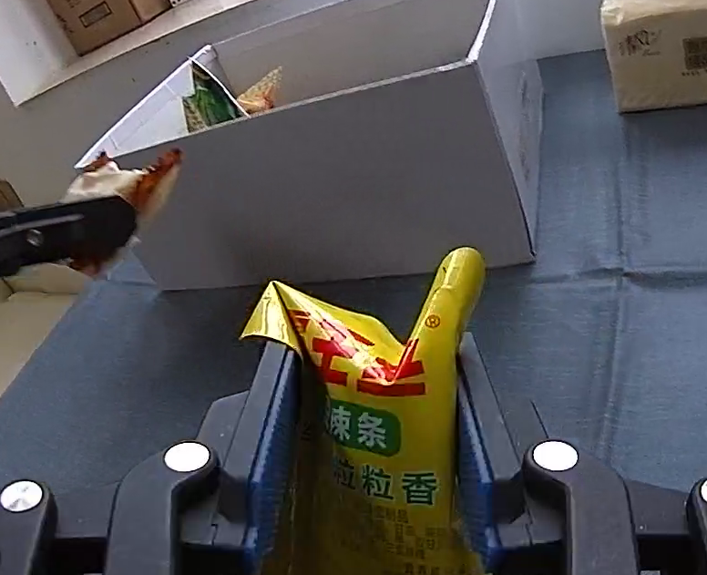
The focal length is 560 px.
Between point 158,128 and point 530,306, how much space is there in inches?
12.82

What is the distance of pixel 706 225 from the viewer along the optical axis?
0.253m

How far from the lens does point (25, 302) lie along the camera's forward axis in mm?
1149

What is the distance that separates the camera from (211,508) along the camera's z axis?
0.075m

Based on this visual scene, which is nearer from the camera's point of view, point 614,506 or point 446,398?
point 614,506

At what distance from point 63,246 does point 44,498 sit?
132 mm

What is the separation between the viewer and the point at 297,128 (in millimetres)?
271

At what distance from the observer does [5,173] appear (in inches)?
42.52

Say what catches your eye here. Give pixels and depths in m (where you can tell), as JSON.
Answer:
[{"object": "yellow pouch", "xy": [376, 497], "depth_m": 0.096}, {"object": "tissue pack", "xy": [695, 33], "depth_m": 0.285}, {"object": "tan packet", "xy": [126, 183]}]

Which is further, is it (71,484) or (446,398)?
(71,484)

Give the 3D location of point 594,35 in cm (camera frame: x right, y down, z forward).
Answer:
(21.9, -22.1, 43.5)

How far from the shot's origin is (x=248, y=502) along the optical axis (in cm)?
7.5

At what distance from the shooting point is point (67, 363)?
0.402 meters

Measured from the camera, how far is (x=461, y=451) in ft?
0.296

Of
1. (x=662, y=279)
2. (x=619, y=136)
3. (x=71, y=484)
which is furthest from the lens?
(x=619, y=136)

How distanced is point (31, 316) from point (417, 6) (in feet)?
3.470

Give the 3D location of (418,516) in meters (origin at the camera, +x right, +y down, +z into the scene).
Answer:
(0.011, 0.041, 0.093)

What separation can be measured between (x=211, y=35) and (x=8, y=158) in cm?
71.4
